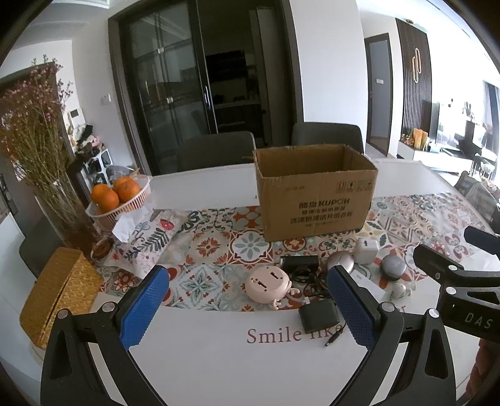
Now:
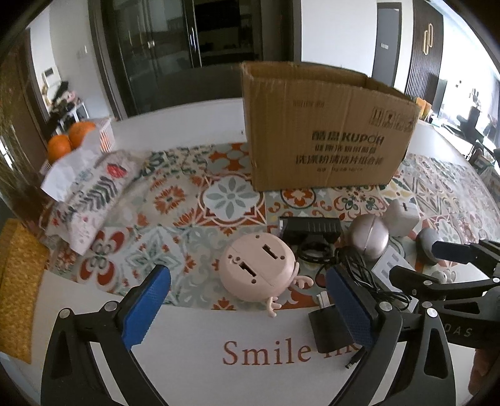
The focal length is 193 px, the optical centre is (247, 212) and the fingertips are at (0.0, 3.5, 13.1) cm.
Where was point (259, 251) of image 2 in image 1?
[268, 275]
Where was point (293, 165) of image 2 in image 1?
[289, 224]
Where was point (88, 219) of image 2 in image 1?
[149, 257]
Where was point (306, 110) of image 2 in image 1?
[293, 192]
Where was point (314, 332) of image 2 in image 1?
[302, 322]
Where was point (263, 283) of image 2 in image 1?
[270, 291]
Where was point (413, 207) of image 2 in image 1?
[373, 242]
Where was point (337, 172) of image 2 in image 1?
[319, 225]
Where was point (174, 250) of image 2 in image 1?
[215, 278]
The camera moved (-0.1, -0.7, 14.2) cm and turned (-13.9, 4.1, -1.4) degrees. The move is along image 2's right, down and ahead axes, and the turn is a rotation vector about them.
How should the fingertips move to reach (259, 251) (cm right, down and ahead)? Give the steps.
In image 1: (268, 275)
Lens distortion: too large to triangulate
Depth ≈ 17.0 cm
Right of the camera ≈ 1.0 cm
Down from the camera ≈ 3.6 cm
From the fingertips = (right, down, depth) − fingertips = (1.0, 3.6, 17.0) − (0.0, 3.5, 13.1) = (1.0, 0.1, 3.9) cm
Is that point where the fingertips would close? no
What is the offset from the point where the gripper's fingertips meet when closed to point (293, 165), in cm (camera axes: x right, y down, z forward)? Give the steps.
In image 1: (289, 224)
Lens distortion: small
Without the rotation = (289, 224) rotated by (13.9, -4.1, 1.4) degrees = (275, 178)
Shift in x = 275 − 293 = -18 px
Pixels from centre = 275 − 247 = 28 px
Depth = (focal length × move right − pixels from centre × move ahead) ÷ shift = (193 × (-0.1) − 28 × 14.2) ÷ (-18) = (-19.3 − 397.6) ÷ (-18) = -416.9 ÷ (-18) = 23.2 cm
Right of the camera ≈ 5.8 cm
Down from the camera ≈ -5.9 cm
From the fingertips = (right, down, depth) − fingertips = (5.8, -5.9, 23.2) − (0.0, 3.5, 13.1) = (5.8, -9.4, 10.1) cm
Is that point where the fingertips would close? no
